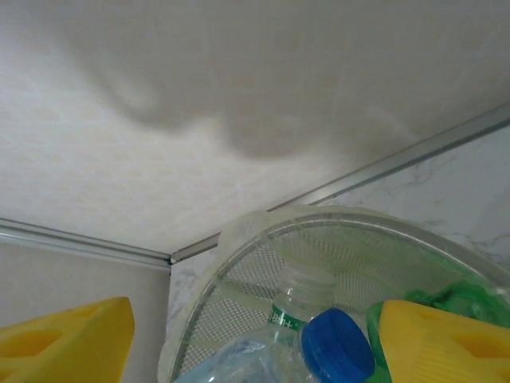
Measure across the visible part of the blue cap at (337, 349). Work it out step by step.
Physical size ≈ 2.9 cm
Opposite edges: (308, 367), (363, 334)
Apparent size = √((363 − 308)² + (367 − 334)²) = 64 px
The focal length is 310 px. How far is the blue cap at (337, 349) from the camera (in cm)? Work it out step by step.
Depth = focal length × physical size ÷ apparent size = 310 × 2.9 ÷ 64 = 14.0 cm
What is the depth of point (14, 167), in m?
0.47
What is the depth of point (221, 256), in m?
0.23
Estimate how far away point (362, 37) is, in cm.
30.2
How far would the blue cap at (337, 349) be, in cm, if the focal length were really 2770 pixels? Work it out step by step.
Depth = focal length × physical size ÷ apparent size = 2770 × 2.9 ÷ 64 = 125.5 cm
